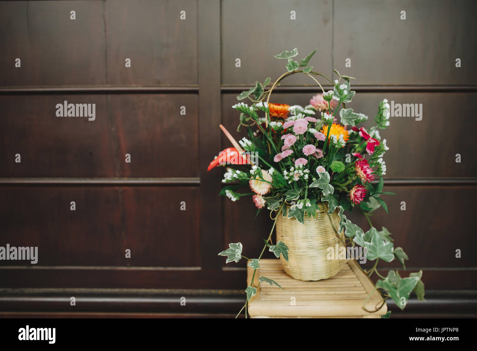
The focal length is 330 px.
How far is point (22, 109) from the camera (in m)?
0.996
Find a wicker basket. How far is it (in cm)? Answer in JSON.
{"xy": [309, 245], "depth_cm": 73.0}
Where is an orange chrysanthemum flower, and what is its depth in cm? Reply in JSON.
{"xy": [335, 131], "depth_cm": 69.7}
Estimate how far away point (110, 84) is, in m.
0.985
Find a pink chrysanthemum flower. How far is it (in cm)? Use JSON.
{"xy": [322, 103], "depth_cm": 77.4}
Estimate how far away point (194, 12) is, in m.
0.955
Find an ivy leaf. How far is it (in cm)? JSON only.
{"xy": [378, 248], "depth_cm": 60.5}
